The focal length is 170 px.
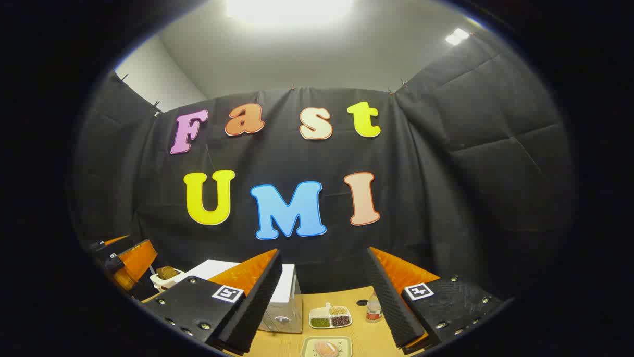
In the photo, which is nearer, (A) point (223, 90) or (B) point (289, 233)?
(B) point (289, 233)

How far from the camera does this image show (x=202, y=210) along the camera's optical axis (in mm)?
696

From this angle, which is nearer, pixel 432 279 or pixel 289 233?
pixel 432 279

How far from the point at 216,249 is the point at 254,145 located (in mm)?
650

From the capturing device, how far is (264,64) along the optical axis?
1.65 metres

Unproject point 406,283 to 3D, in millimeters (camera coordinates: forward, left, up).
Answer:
(75, -57, -78)

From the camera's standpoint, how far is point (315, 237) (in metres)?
0.75

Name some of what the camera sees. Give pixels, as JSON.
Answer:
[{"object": "small tray", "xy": [326, 348]}]

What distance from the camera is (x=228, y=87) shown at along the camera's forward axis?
1875 mm

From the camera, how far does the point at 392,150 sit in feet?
2.92

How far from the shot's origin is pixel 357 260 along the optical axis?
0.73 m

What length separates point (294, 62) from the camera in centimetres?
169.1

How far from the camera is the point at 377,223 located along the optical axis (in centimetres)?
79.0

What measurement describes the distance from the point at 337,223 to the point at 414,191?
0.45 metres

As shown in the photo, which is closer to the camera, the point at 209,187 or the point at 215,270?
the point at 215,270

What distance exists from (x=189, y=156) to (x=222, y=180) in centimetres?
30.5

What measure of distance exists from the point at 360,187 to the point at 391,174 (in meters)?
0.21

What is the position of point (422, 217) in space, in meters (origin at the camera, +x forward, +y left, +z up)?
(0.707, -0.538, -0.223)
